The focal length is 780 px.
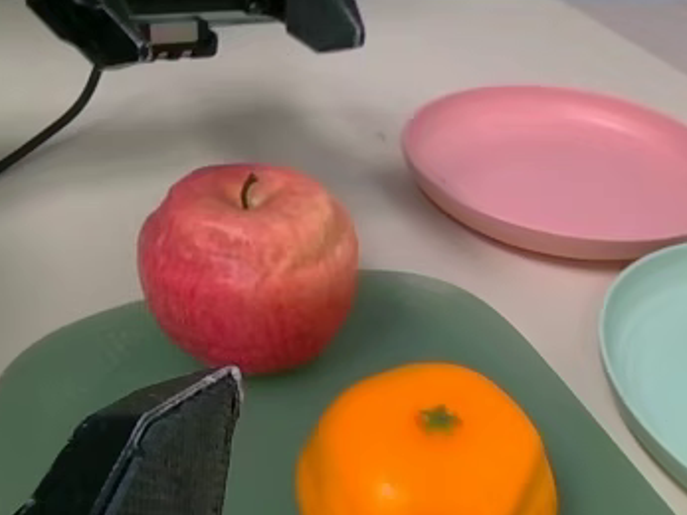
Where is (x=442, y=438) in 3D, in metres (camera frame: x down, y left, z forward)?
(0.050, -0.027, 0.210)

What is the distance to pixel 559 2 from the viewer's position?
0.857 m

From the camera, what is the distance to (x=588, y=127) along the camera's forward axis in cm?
53.2

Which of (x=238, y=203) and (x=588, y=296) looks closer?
(x=238, y=203)

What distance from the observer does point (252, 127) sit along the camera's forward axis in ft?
1.641

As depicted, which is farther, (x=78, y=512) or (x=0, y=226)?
(x=0, y=226)

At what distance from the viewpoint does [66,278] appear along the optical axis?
0.358m

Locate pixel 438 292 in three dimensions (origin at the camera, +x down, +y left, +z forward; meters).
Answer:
(0.016, -0.044, 0.359)

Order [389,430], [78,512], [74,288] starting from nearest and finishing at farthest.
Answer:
[78,512]
[389,430]
[74,288]

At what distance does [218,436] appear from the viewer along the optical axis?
0.093 m

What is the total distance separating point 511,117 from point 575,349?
9.85 inches

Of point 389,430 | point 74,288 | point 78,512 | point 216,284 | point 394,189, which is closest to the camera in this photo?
point 78,512

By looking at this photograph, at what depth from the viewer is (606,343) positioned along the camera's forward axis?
31.9cm

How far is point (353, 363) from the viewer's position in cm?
31.0

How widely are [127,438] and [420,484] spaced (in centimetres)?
14.3

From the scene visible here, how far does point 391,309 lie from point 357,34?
114 mm

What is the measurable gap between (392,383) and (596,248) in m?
0.196

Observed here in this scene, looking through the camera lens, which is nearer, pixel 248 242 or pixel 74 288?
pixel 248 242

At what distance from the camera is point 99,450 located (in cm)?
7.3

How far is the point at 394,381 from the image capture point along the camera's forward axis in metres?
0.226

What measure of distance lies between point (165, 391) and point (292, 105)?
464mm

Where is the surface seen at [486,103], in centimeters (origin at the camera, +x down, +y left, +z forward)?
(-10.5, -9.9, 54.4)
